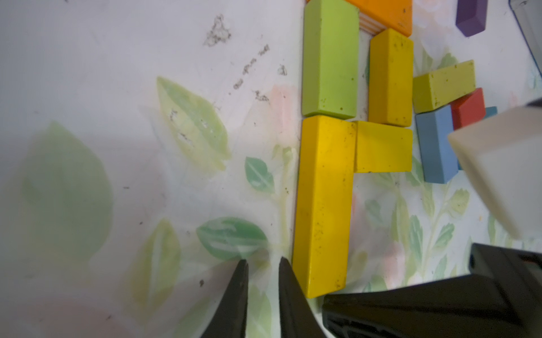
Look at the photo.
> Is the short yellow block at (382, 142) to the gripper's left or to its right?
right
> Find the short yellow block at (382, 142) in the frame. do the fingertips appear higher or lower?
lower
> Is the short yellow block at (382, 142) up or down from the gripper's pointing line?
up
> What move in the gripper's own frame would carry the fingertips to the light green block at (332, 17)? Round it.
0.04 metres to the right, 0.11 metres up, 0.06 metres forward
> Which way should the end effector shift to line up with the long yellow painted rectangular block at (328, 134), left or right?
right
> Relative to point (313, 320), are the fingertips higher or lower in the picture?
higher
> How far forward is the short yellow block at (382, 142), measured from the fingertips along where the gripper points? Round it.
0.05 metres
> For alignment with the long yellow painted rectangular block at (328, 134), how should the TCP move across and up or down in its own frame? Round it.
0.03 metres to the right, 0.06 metres up
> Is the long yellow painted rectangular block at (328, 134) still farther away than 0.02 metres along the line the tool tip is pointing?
yes
